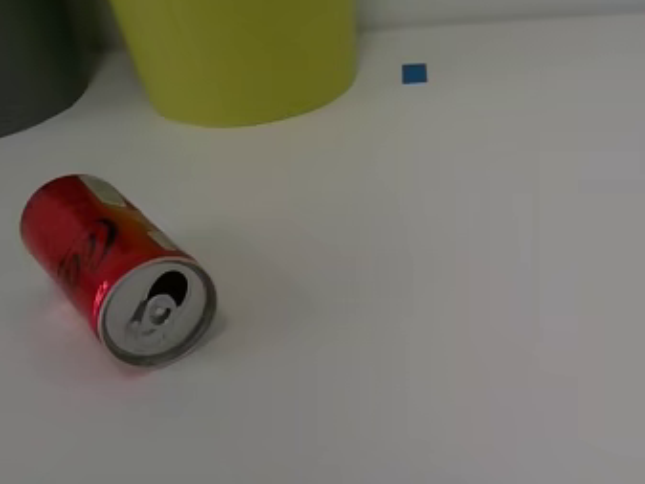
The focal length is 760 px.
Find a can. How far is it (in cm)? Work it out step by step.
Location: (117, 268)
Edges: (75, 307), (155, 228)
Size in the image = √((155 - 75)² + (307 - 228)²) = 112 px
Real size ≈ 4.7 cm
Depth = focal length · real size / size in the image = 760 · 4.7 / 112 = 31.9 cm
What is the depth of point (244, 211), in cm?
43.1
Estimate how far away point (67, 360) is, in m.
0.337
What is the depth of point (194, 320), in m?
0.336
